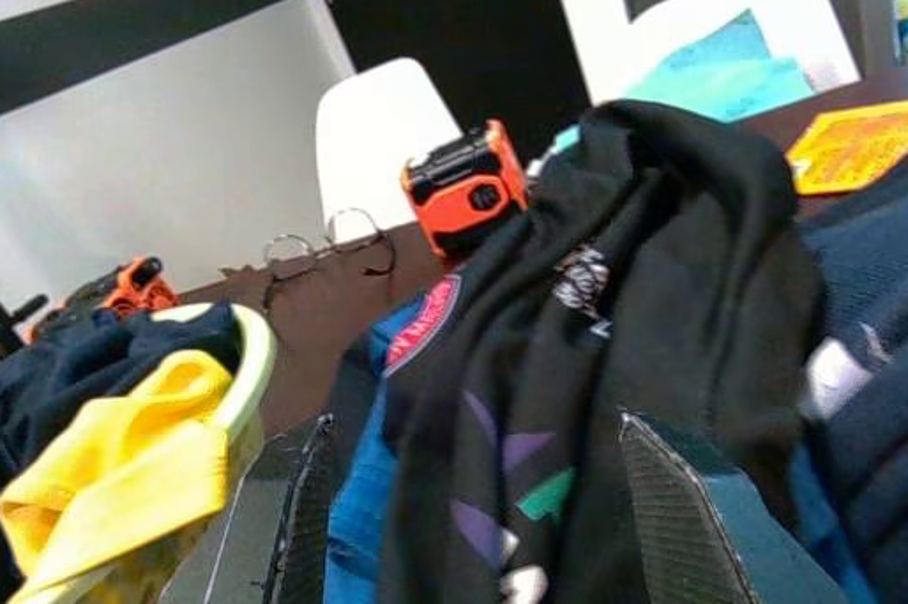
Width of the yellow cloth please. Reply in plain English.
Something like 3.2 inches.
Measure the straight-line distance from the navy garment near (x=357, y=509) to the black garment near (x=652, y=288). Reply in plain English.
Around 4.4 inches, point to point.
